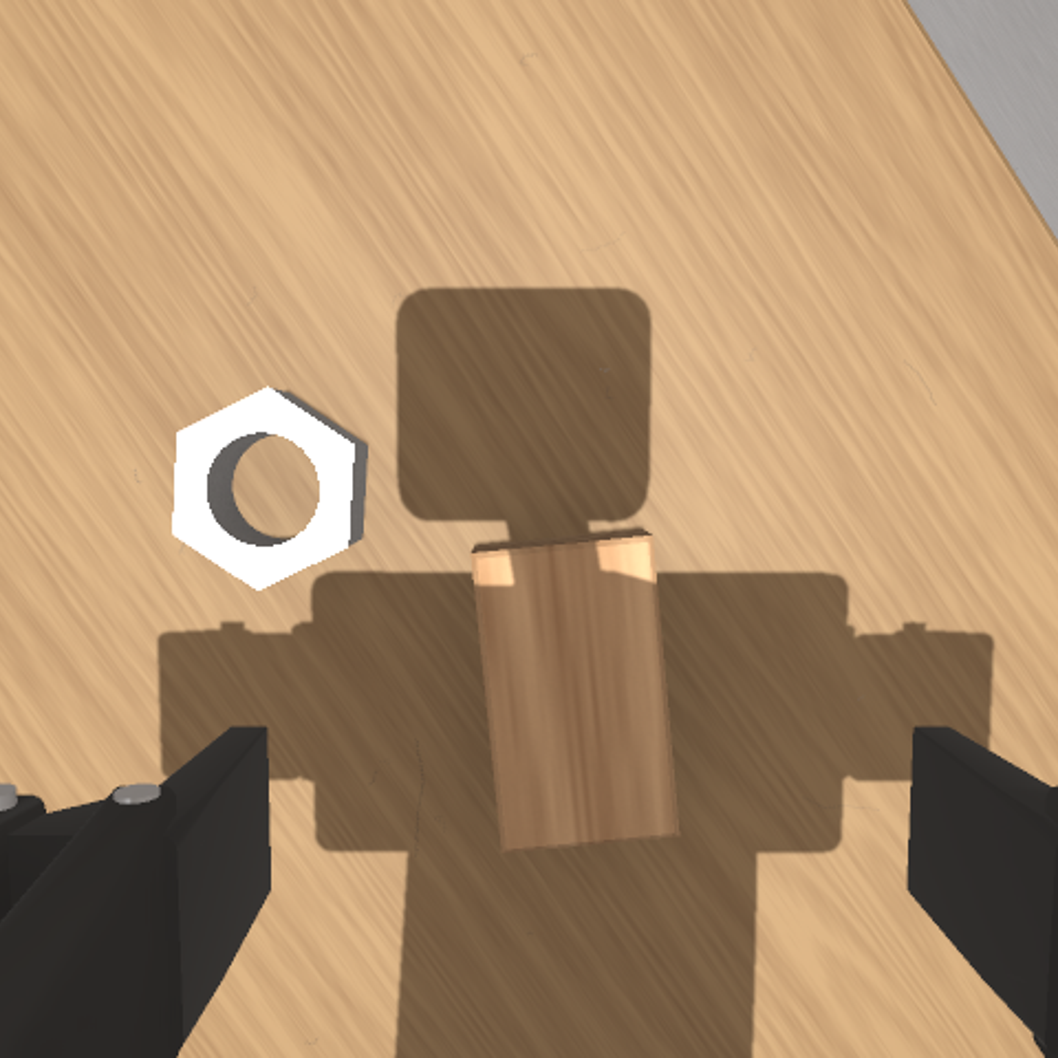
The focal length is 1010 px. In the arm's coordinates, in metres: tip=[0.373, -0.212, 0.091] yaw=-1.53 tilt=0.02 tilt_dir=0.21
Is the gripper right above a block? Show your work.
Block: pixel (576, 691)
Where the gripper would land: (573, 722)
Error right in the picture: about 0.001 m
Error up in the picture: about 0.006 m
Picture right, in the arm's axes = (cos(yaw), sin(yaw)) = (cos(-1.53), sin(-1.53)) = (0.041, -0.999)
Picture up, in the arm's axes = (-sin(yaw), cos(yaw)) = (0.999, 0.041)
Move = error right * picture right + error up * picture up = 0.001 * (0.041, -0.999) + 0.006 * (0.999, 0.041) = (0.006, -0.001) m
Goal = tip + move = (0.373, -0.212) + (0.006, -0.001) = (0.379, -0.213) m
Length of the move = sqrt(0.006^2 + (-0.001)^2) = 0.006 m
Lined up (within 0.02 m)? 0.006 < 0.02, so yes
